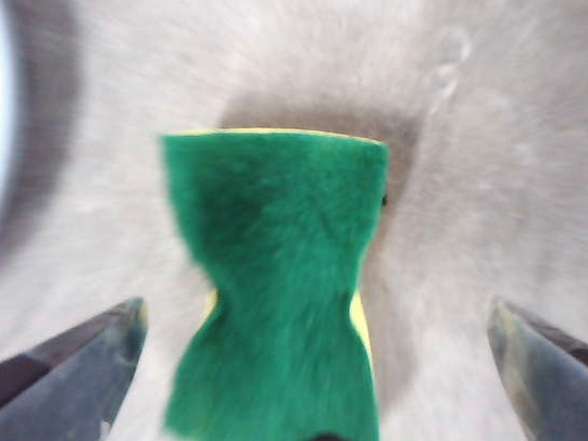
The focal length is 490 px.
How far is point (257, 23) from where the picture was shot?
17.6 centimetres

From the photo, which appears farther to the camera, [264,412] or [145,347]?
[145,347]

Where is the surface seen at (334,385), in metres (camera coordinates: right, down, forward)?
(0.012, 0.049, 0.145)

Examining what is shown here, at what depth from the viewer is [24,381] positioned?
0.088 metres

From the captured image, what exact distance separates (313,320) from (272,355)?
1.6cm

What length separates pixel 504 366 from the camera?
120mm

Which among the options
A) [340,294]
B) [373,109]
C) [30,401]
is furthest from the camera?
[373,109]

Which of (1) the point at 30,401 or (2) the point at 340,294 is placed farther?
(2) the point at 340,294

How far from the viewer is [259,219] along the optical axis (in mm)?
143

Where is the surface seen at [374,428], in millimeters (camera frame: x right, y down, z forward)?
(24, 62, 147)

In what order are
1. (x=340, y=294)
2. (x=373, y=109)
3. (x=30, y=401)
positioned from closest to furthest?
(x=30, y=401) < (x=340, y=294) < (x=373, y=109)

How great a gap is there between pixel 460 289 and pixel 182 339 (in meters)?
0.104

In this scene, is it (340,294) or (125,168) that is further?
(125,168)

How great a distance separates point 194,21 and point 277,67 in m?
0.035

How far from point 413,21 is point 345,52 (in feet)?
0.084

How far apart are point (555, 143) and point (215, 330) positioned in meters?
0.128

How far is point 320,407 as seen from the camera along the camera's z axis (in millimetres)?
145

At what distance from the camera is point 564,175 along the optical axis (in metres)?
0.162

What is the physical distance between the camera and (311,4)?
17.2 centimetres

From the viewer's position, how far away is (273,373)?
0.481ft

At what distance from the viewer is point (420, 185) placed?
0.557ft

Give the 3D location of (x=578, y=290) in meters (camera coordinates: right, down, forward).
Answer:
(0.097, 0.024, 0.163)

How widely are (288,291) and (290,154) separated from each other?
0.040 m
